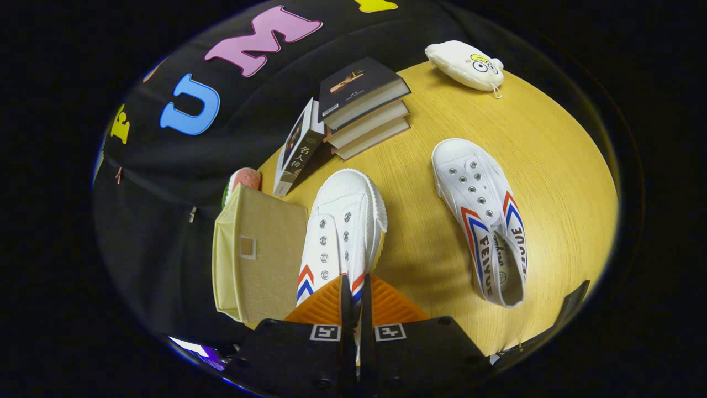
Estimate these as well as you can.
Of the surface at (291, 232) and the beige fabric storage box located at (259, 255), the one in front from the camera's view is the beige fabric storage box located at (259, 255).
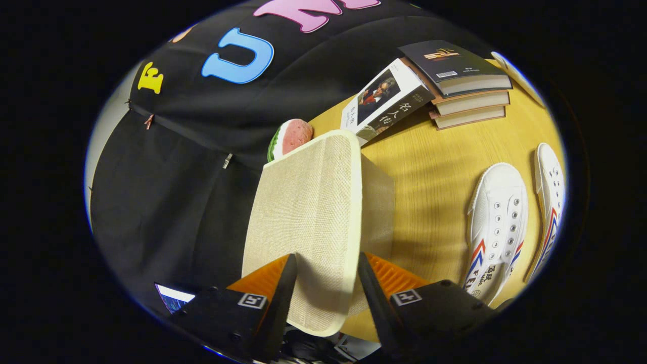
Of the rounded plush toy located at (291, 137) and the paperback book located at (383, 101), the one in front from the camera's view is the paperback book.
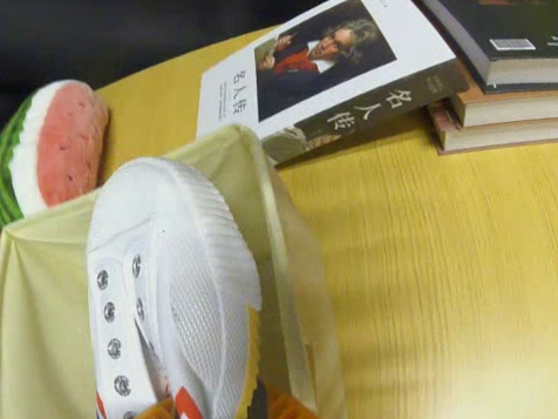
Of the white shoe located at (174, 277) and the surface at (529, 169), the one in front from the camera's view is the white shoe located at (174, 277).
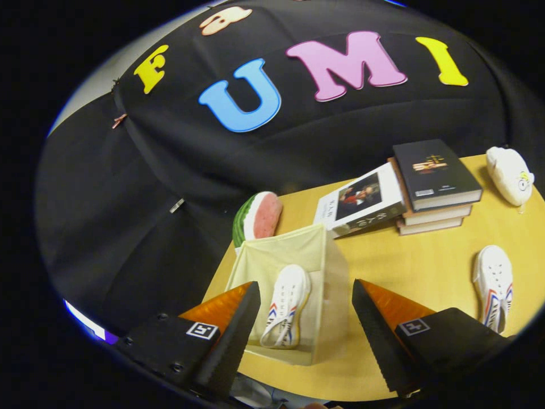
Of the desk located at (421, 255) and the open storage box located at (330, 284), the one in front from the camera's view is the open storage box.
